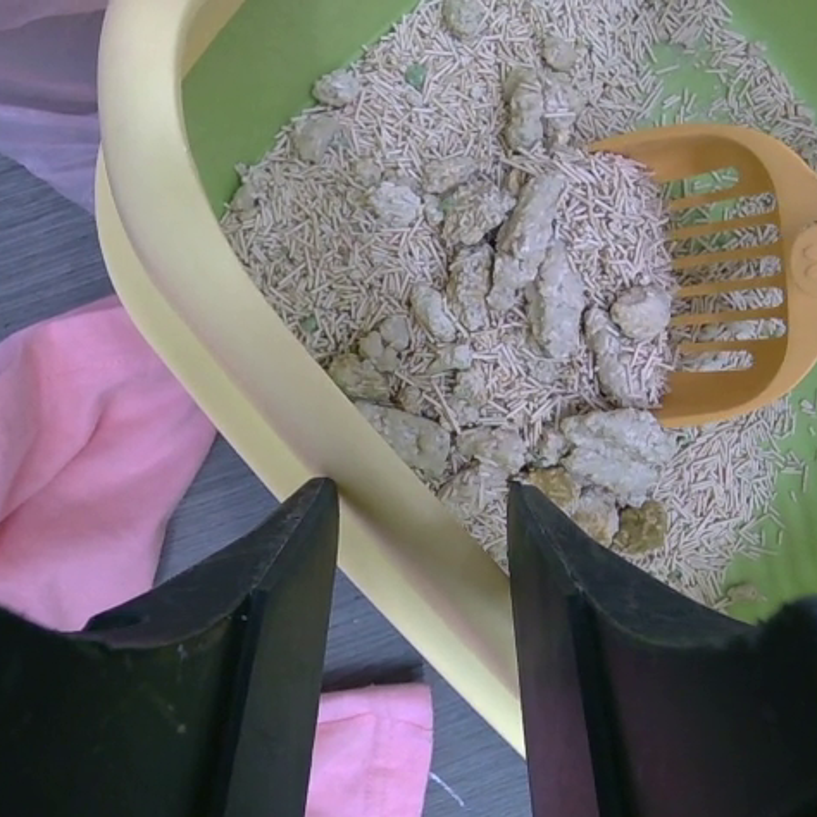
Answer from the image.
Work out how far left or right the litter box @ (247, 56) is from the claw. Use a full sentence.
The horizontal offset in the image from the tool tip to the litter box is 0.056 metres to the left.
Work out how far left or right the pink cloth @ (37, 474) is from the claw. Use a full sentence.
The horizontal offset in the image from the tool tip to the pink cloth @ (37, 474) is 0.145 metres to the left.
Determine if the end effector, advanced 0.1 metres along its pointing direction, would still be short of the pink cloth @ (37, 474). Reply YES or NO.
NO
